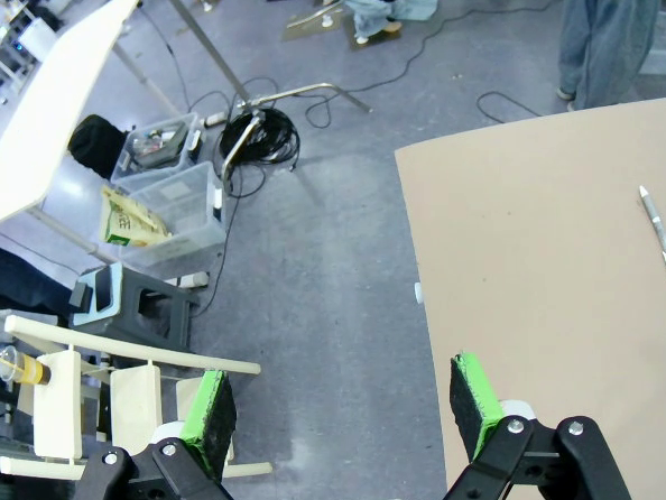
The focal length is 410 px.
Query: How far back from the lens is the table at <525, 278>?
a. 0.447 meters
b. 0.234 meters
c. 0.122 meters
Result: a.
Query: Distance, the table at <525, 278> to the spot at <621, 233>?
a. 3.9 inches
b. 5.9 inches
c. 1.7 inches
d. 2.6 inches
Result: b.
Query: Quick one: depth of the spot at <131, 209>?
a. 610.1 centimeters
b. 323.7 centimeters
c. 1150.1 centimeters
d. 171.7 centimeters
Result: d.
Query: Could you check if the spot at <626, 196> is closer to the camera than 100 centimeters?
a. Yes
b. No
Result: a.
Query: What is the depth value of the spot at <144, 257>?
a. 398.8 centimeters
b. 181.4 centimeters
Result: b.
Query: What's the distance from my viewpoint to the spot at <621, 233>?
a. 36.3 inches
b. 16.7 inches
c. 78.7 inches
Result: b.
